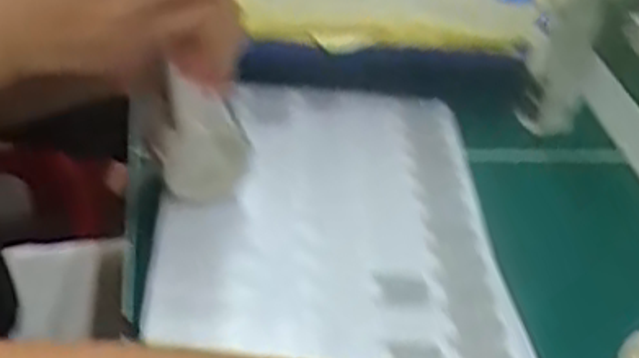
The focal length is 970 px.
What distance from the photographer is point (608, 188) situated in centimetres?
69.8

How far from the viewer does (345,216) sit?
603 mm

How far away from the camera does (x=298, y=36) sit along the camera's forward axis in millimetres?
680

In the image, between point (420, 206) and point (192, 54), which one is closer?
point (192, 54)

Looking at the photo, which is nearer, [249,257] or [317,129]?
[249,257]

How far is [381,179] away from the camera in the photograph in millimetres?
646

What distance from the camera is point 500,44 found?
78.1 cm

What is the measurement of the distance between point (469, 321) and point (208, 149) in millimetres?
174

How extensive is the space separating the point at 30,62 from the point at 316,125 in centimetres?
25.9

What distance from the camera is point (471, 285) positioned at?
542 millimetres

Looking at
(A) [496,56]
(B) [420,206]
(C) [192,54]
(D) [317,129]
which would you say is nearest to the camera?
(C) [192,54]

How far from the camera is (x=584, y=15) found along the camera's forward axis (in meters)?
0.67

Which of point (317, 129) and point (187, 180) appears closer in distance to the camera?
point (187, 180)

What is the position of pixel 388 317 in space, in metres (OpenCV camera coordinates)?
(0.038, 0.076, 0.532)

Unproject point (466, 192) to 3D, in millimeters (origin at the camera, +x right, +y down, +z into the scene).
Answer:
(95, 8, 621)

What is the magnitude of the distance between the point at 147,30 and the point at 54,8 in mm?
59

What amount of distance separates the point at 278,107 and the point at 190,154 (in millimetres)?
150

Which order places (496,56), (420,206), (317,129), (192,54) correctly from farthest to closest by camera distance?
1. (496,56)
2. (317,129)
3. (420,206)
4. (192,54)

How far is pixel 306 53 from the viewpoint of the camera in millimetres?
696

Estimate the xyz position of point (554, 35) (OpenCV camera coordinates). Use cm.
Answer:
(16.5, -10.1, 67.2)

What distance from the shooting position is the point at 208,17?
490 mm

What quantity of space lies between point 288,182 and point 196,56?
127mm

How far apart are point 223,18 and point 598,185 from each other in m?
0.33
